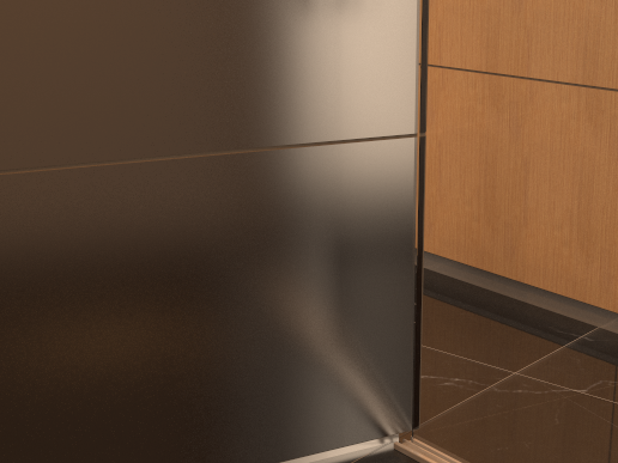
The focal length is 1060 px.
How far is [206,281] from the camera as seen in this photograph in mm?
2706

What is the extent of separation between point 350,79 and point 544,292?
738 millimetres

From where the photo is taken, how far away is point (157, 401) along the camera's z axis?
2.72 metres

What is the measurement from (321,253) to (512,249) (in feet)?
1.68

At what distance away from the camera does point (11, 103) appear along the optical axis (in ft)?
7.88

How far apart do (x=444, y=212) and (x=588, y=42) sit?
2.16 feet

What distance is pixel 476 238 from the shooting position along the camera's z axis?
9.01ft

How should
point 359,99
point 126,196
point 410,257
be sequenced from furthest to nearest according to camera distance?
point 410,257 → point 359,99 → point 126,196

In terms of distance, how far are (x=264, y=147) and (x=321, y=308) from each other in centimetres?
48

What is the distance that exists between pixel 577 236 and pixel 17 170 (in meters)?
1.29

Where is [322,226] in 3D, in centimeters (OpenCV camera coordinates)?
(4, -1, 281)

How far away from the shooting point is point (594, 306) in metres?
2.46

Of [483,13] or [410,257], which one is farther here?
[410,257]

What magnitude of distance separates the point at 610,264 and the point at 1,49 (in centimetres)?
143

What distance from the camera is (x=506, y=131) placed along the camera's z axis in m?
2.60

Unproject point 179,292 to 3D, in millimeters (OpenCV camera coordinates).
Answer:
(-323, 153, 2679)

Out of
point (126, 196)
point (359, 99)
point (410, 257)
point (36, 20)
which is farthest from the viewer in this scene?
point (410, 257)

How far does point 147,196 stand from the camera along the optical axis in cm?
259

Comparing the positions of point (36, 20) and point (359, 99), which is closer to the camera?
point (36, 20)

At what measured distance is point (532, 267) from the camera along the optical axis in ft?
8.52

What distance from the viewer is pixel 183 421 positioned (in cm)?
277

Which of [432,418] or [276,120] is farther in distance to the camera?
[432,418]

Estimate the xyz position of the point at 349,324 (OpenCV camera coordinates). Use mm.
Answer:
(111, 258, 2923)
